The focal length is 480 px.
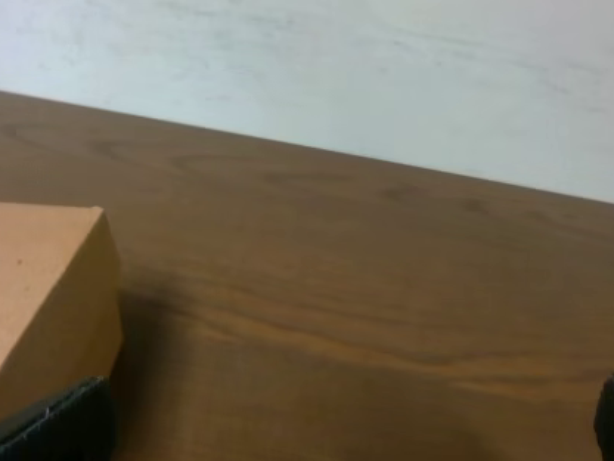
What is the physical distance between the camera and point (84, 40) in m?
0.600

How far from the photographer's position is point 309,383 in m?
0.299

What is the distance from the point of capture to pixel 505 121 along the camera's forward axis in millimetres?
547

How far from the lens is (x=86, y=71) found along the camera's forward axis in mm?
619

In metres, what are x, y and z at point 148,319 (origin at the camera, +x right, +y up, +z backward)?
(-0.107, -0.061, -0.333)

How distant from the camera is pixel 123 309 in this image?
13.36 inches

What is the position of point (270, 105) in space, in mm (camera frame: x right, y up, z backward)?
(-43, 152, -593)

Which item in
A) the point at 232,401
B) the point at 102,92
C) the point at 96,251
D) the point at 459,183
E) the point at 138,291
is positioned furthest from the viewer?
the point at 102,92

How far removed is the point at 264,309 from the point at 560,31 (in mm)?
425

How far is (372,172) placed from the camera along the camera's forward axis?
570mm

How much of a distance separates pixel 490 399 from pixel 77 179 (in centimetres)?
42.0

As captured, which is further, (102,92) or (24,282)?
(102,92)

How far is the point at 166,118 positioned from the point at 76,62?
12.5 centimetres

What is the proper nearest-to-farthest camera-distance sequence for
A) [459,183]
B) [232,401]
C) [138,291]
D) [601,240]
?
[232,401] → [138,291] → [601,240] → [459,183]

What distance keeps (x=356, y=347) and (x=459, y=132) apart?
0.342m

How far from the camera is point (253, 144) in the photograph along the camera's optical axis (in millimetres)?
603

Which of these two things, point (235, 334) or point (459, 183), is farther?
point (459, 183)

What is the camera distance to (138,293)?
0.355m

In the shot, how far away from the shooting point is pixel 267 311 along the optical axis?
351 mm

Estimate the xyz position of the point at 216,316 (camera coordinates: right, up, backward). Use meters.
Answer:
(-0.063, -0.061, -0.342)

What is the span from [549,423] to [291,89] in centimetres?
44.4

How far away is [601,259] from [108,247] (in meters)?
0.447

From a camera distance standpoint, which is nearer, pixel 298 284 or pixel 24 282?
pixel 24 282
